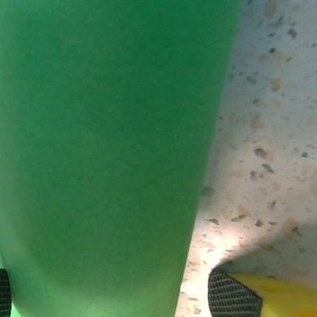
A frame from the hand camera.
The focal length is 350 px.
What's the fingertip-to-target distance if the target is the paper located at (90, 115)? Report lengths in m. Around 0.050 meters.
